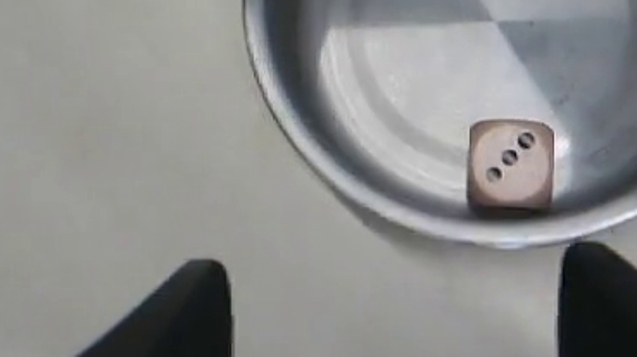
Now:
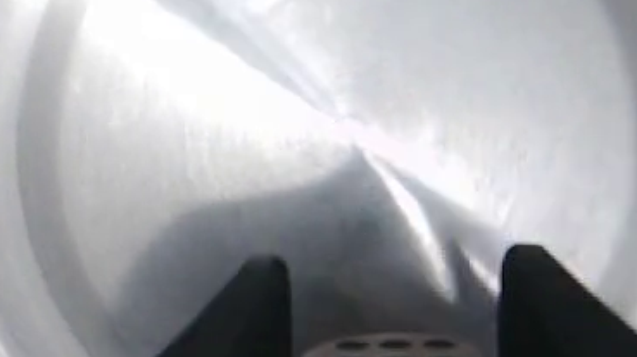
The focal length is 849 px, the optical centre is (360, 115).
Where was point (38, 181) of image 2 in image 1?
[357, 40]
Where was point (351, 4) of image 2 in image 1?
out of view
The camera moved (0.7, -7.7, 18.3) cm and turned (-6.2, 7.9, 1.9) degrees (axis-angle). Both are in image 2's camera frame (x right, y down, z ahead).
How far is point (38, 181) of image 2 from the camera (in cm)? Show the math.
Same point in image 1: (357, 40)
Lens distortion: small
With the camera's turn undone = (357, 40) rotated by (6.2, -7.9, -1.9) degrees = (234, -53)
Parallax in y = -53 − 181 = -234 px
Pixels from centre = -53 − 115 = -168 px
Depth = (focal length × move down − pixels from centre × move ahead) ÷ parallax = (849 × (-7.7) − (-168) × 18.3) ÷ (-234) = (-6537.3 − (-3074.4)) ÷ (-234) = -3462.9 ÷ (-234) = 14.8 cm
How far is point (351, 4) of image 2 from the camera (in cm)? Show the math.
Same point in image 1: out of view, so can't triangulate
Depth ≈ 15.4 cm
